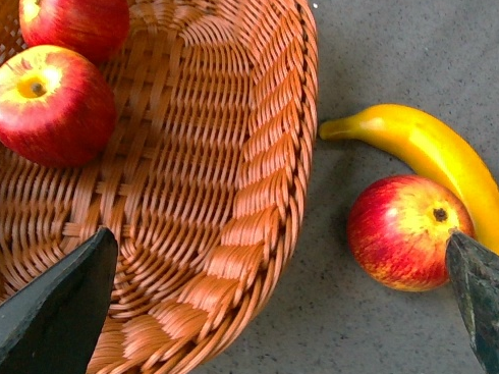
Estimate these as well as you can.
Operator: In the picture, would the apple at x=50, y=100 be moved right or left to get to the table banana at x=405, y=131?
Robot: right
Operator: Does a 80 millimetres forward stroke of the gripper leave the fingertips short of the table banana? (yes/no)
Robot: yes
